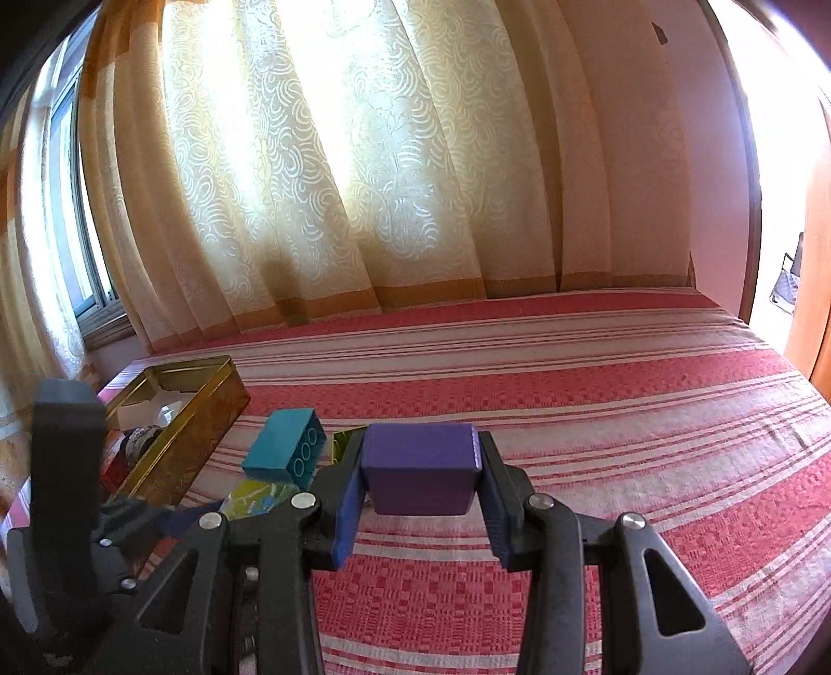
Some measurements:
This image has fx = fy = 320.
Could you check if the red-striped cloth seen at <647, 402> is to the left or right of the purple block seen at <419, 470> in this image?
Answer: right
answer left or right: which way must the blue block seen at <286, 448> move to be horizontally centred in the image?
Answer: right
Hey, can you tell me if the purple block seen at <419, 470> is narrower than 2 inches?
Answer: yep
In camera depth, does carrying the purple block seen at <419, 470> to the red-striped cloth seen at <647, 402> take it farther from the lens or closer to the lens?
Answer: farther
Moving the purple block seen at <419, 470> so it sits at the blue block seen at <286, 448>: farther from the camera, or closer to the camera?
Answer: farther
